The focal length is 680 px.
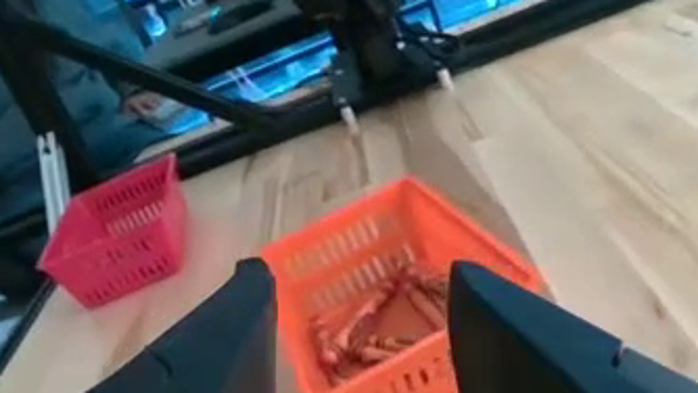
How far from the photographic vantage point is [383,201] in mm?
419

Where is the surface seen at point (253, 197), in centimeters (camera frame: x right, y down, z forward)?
(-9.1, 0.1, 63.9)

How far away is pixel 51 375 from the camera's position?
48.7 centimetres

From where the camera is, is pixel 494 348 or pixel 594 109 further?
pixel 594 109

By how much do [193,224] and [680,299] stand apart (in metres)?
0.429

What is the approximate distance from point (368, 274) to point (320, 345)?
6.0cm

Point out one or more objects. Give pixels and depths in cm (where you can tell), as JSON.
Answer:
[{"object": "pink basket", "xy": [120, 237], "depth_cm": 52.5}, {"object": "orange basket", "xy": [446, 385]}]

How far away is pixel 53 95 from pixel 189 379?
726 mm

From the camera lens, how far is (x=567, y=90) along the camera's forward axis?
0.583m

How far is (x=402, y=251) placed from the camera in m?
0.429

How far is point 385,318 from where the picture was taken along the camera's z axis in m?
0.396

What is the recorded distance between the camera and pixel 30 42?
0.684 m

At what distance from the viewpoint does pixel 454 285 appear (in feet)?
0.336

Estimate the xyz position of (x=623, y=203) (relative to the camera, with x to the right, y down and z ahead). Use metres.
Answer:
(0.164, 0.004, 0.415)

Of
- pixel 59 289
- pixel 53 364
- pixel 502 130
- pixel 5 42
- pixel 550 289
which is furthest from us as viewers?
pixel 5 42

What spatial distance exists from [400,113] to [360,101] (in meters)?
0.059

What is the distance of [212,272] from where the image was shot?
1.753 feet

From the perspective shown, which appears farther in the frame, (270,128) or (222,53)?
(222,53)
